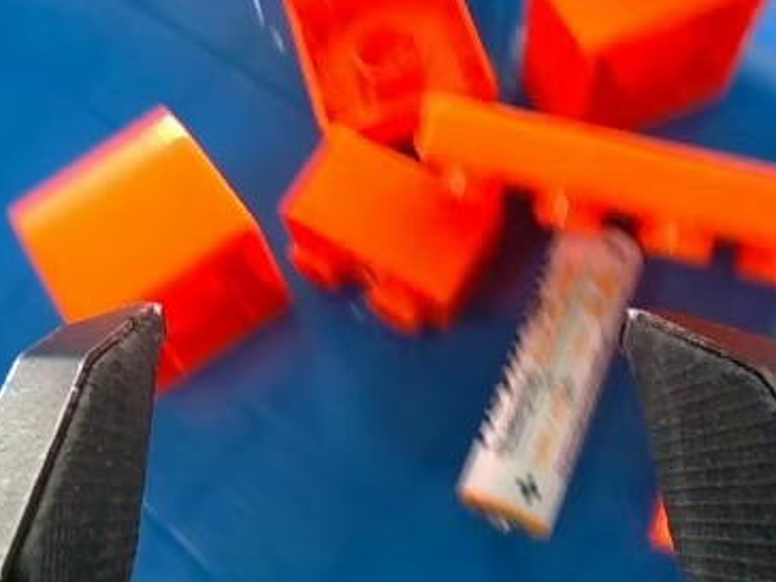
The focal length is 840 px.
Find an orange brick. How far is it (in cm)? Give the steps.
Pixel: (141, 222)
Edge pixels: (85, 158), (216, 355)
Apparent span = √((216 - 85)² + (355 - 158)²) = 237 px
Physical span ≈ 4.1 cm
Depth = focal length · physical span / apparent span = 840 · 4.1 / 237 = 14.5 cm
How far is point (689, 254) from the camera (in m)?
0.12
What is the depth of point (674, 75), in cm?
13.8
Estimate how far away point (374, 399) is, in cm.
14.3
